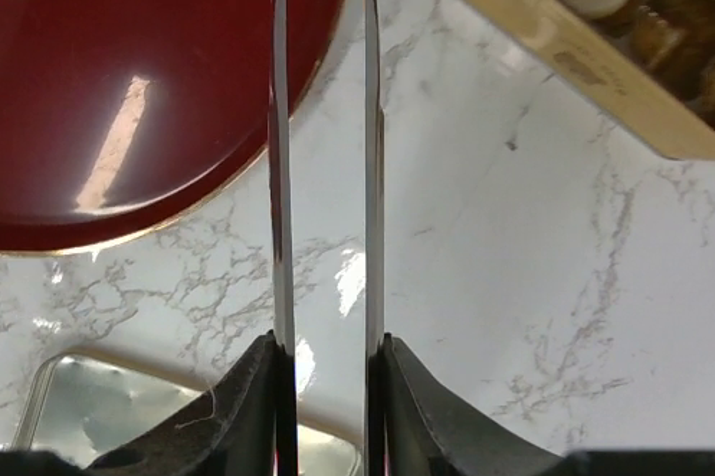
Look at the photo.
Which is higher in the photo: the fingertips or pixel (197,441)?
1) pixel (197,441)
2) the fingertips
2
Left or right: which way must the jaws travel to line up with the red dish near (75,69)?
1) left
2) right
1
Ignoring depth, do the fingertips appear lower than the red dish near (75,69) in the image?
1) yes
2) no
1
